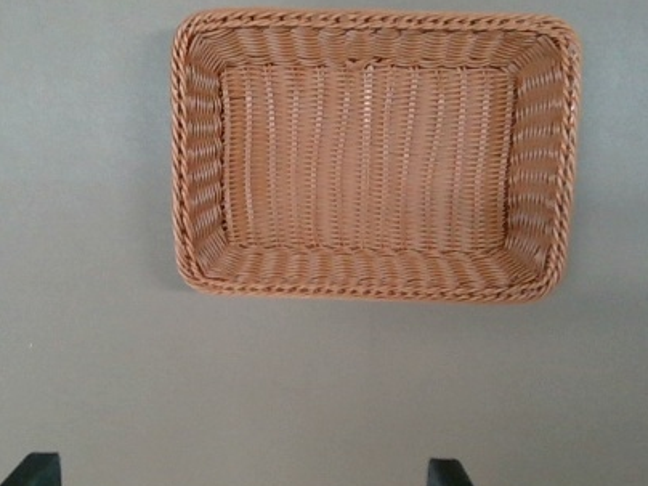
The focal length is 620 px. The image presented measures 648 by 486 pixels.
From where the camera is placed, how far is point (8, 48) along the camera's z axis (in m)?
0.575

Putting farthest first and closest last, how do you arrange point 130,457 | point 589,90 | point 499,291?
point 130,457 > point 589,90 > point 499,291

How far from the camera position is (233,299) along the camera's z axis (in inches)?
24.36

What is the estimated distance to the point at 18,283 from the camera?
609 mm

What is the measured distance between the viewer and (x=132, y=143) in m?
0.593

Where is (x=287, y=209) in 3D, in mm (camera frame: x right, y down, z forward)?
(-36, -32, 605)

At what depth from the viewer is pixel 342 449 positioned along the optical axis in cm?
64.6

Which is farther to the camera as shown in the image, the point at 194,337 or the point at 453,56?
the point at 194,337

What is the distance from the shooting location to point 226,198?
598 millimetres

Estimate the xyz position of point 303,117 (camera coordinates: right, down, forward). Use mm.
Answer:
(-20, -118, 591)

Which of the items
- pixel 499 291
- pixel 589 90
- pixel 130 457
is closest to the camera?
pixel 499 291

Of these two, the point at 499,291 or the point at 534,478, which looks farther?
the point at 534,478

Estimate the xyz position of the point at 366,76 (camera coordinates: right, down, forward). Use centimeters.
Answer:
(3.9, -15.5, 58.7)

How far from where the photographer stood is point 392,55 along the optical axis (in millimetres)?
570

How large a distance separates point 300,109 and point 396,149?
9.9 centimetres

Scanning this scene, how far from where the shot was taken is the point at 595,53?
59.5 cm

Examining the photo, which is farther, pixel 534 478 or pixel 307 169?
pixel 534 478

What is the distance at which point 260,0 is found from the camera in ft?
1.896

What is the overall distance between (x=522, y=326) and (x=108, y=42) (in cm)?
48.8

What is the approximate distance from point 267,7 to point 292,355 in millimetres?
338

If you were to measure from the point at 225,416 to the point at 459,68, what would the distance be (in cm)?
41.4

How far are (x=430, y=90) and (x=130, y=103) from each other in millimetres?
284

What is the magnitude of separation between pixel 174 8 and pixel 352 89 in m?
0.182
